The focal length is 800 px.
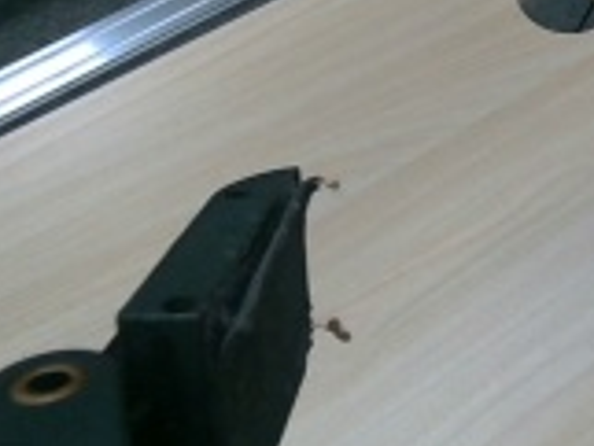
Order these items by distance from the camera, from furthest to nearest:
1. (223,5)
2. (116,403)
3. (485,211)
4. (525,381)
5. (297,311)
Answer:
(223,5) > (485,211) > (525,381) > (297,311) > (116,403)

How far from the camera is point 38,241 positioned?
1.182 feet

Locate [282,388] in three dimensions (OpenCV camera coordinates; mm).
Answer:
(-1, 18, 92)

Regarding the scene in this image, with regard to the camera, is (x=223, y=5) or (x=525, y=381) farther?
(x=223, y=5)

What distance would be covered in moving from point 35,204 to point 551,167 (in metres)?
0.224

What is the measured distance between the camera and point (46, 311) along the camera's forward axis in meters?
0.345

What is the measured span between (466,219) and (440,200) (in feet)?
0.046

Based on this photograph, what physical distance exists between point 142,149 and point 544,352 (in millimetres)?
197

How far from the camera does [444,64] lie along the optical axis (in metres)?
0.376

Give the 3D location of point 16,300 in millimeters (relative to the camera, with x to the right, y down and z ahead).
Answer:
(-109, 30, 349)

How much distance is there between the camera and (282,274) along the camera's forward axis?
0.091 metres

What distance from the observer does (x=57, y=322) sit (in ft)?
1.121

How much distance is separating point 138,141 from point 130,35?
876mm

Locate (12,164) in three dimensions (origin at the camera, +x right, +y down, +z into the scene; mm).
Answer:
(-122, -27, 380)

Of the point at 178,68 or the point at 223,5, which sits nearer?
the point at 178,68

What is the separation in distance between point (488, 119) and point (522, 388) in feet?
0.410

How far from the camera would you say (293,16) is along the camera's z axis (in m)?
0.402

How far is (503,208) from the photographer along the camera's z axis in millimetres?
337

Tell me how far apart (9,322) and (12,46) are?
1000mm

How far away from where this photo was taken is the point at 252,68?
38.9 cm

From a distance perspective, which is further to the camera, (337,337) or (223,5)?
(223,5)

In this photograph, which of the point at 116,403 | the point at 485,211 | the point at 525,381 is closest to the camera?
the point at 116,403

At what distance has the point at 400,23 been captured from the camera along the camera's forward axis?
39.1cm
